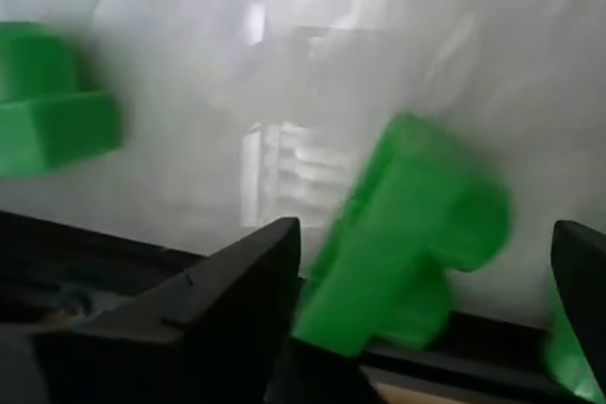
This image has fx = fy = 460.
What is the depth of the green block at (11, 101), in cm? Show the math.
True span ≈ 4.3 cm
Endpoints: (5, 22), (17, 173)
Apparent span = √((17 - 5)² + (173 - 22)²) = 151 px
Distance = focal length · true span / apparent span = 460 · 4.3 / 151 = 13.1 cm
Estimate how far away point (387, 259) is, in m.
0.119
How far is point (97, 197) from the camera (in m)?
0.164
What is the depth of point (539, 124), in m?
0.133
